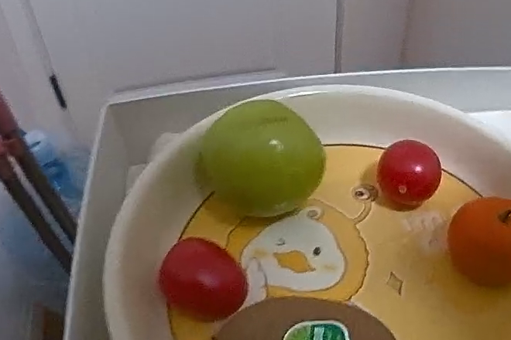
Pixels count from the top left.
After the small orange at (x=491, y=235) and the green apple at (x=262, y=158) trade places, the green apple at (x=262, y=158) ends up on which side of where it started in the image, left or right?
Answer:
right
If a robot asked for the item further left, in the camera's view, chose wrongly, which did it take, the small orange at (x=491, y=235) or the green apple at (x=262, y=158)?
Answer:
the small orange
